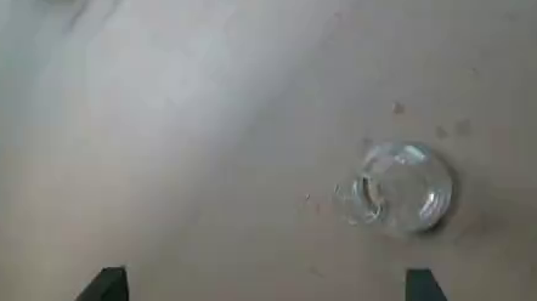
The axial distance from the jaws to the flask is 29 centimetres.
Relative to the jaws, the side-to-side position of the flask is 10 centimetres to the right.
